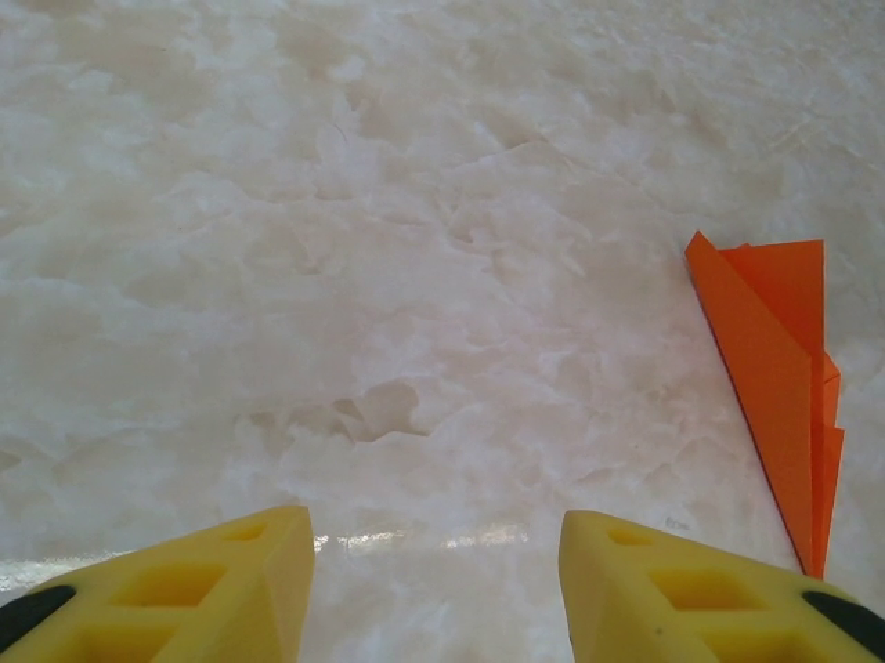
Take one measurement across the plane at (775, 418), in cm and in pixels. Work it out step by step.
Real size ≈ 16.4 cm
Edges: (753, 246), (792, 546)
Apparent size = √((792 − 753)² + (546 − 246)²) = 303 px
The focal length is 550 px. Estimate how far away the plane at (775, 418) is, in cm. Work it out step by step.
Distance = focal length × real size / apparent size = 550 × 16.4 / 303 = 29.8 cm
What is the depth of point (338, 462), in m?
0.238
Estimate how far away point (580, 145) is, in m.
0.349
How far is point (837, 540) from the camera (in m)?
0.301
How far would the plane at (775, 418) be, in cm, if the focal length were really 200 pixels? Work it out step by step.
Distance = focal length × real size / apparent size = 200 × 16.4 / 303 = 10.8 cm
